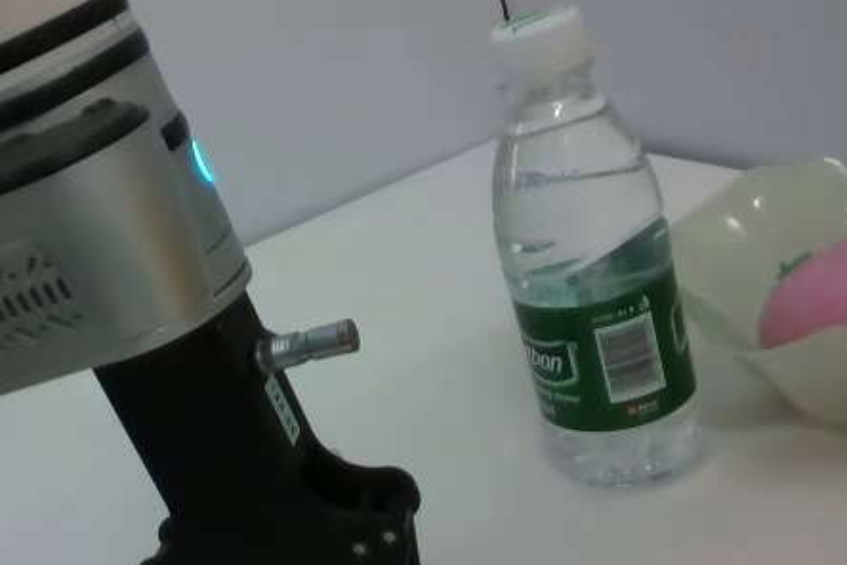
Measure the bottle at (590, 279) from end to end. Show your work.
Actual span ≈ 17.7 cm
Edge pixels: (538, 15), (631, 483)
Apparent span = √((631 - 538)² + (483 - 15)²) = 477 px
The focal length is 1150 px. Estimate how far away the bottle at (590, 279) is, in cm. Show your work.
Depth = focal length · actual span / apparent span = 1150 · 17.7 / 477 = 42.7 cm
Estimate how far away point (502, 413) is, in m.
0.54
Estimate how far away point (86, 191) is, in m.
0.24
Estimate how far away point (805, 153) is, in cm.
64.9
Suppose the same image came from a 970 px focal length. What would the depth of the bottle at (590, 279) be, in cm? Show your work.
Depth = focal length · actual span / apparent span = 970 · 17.7 / 477 = 36.0 cm
